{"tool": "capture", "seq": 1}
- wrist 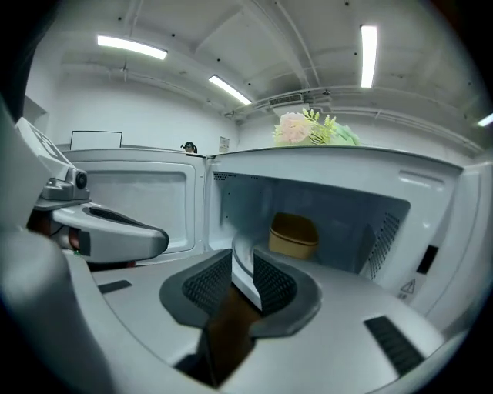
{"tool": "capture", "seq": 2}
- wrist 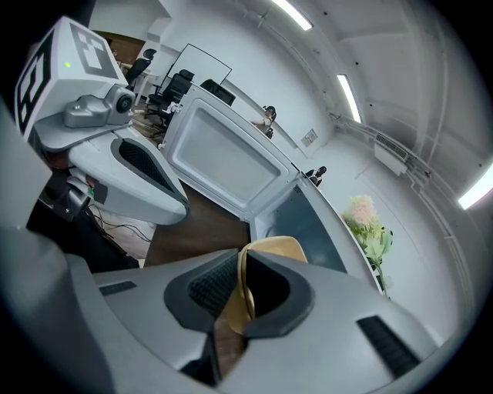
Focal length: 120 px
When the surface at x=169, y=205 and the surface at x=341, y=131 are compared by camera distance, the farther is the surface at x=341, y=131.
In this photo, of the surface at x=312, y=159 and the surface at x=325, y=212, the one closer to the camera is the surface at x=325, y=212.
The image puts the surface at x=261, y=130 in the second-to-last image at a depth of 369.0 cm.
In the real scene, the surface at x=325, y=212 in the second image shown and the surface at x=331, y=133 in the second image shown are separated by 465.1 cm, point to point.
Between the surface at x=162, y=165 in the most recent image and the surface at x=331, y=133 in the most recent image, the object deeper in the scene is the surface at x=331, y=133 in the most recent image.
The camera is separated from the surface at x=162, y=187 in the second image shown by 8.7 cm.
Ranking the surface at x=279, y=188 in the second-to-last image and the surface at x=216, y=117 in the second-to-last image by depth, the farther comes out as the surface at x=216, y=117 in the second-to-last image.
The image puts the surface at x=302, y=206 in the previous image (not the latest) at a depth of 36.1 cm.
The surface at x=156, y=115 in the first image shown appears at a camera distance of 219.1 cm.
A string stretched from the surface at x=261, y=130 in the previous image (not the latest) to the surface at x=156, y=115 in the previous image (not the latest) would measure 320.6 cm.
